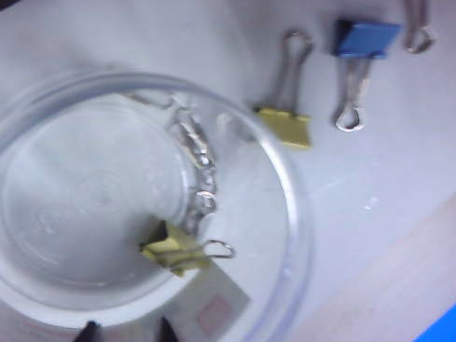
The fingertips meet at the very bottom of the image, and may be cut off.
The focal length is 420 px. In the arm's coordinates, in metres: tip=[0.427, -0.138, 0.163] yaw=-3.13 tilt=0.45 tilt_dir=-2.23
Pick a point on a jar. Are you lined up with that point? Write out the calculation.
Jar: at (118, 237)
Spot straight below the gripper: (93, 227)
Offset right in the image ≈ 0.010 m
Offset up in the image ≈ -0.005 m
Image right, in the arm's axes = (cos(yaw), sin(yaw)) = (cos(-3.13), sin(-3.13)) = (-1.000, -0.012)
Image up, in the arm's axes = (-sin(yaw), cos(yaw)) = (0.012, -1.000)
Move = offset right · image right + offset up · image up = 0.010 · (-1.000, -0.012) + (-0.005) · (0.012, -1.000) = (-0.010, 0.005) m
New position = tip + move = (0.427, -0.138) + (-0.010, 0.005) = (0.417, -0.133) m
Distance to move = √((-0.010)² + 0.005²) = 0.011 m
Lined up (within 0.02 m)? 0.011 < 0.02, so yes
